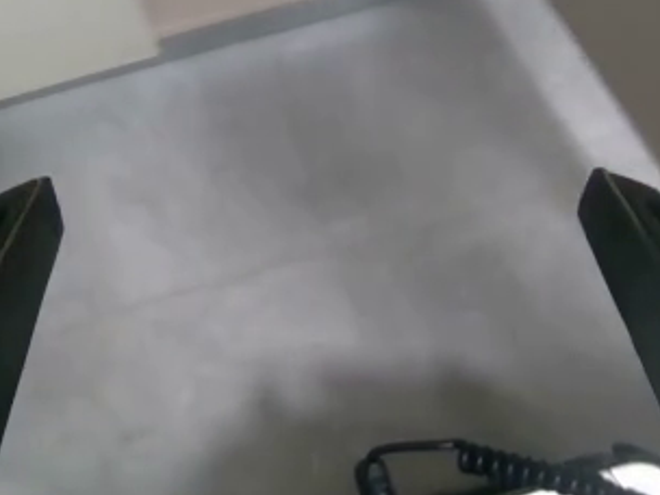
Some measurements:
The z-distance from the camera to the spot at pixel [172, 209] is 76.1cm.
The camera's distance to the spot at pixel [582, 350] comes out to 76.7cm.
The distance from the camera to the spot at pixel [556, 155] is 80.4cm.
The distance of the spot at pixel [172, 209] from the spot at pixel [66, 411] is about 23.8cm.
